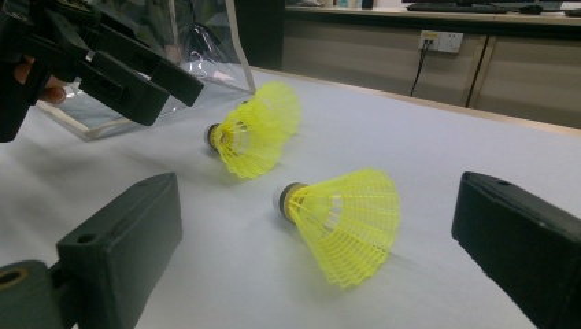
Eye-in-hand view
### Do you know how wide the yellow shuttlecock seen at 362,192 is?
5.9 cm

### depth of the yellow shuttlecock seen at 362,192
18.1 cm

